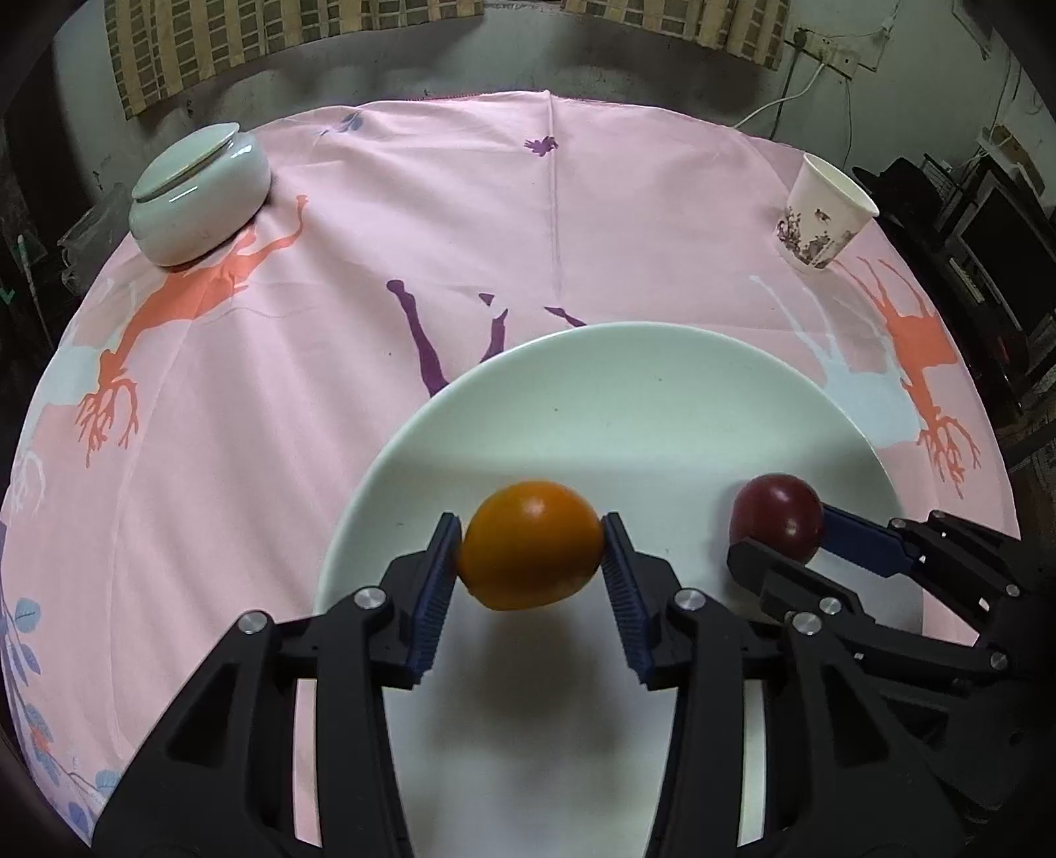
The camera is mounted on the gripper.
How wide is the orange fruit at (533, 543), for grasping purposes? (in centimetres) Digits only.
4.0
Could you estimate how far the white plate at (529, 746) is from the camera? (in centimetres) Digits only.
11.1
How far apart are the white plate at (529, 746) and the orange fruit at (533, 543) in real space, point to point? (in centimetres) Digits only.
8.6
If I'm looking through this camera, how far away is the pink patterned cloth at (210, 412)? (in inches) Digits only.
6.6
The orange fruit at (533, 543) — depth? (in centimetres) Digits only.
10.2
